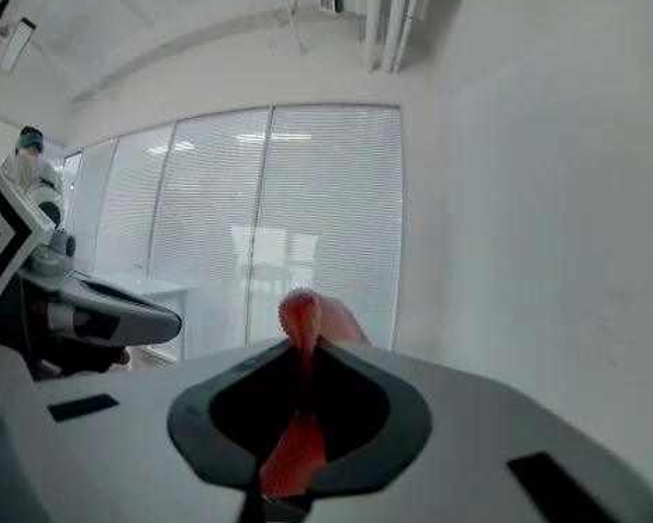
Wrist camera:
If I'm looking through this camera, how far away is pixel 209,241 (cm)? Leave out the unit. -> 159
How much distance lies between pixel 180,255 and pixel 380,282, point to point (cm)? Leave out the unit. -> 167
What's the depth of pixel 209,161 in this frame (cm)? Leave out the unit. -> 160
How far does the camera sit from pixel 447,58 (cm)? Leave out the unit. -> 102
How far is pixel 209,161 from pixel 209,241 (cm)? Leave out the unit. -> 74
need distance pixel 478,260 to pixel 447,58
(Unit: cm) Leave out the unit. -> 146
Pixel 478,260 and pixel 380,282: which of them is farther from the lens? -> pixel 380,282
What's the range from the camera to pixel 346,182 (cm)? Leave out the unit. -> 150
